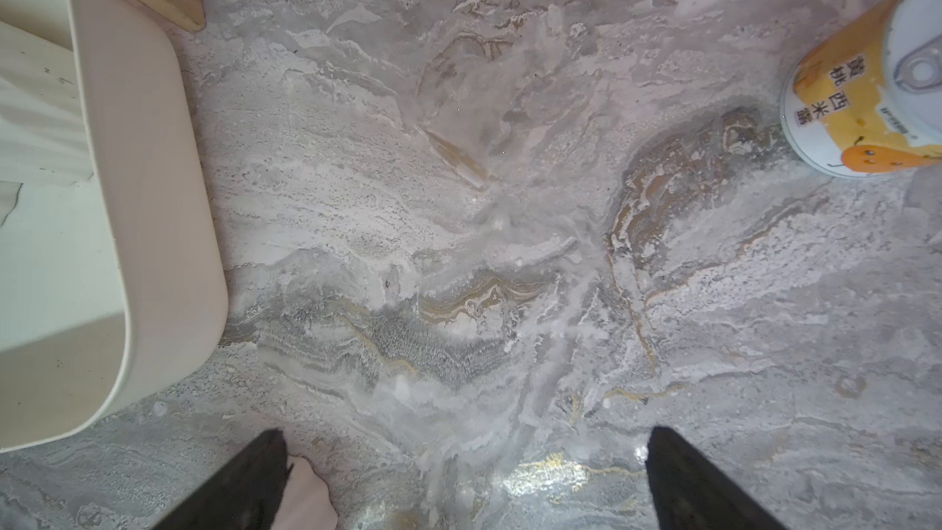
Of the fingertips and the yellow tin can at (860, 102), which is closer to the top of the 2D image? the yellow tin can at (860, 102)
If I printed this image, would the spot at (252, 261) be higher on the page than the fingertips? yes
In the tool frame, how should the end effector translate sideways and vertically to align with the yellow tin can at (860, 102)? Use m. 0.17 m right and 0.06 m up
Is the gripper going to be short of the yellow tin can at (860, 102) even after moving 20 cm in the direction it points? no
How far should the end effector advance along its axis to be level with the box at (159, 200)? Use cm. 13 cm
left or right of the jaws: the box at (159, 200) left
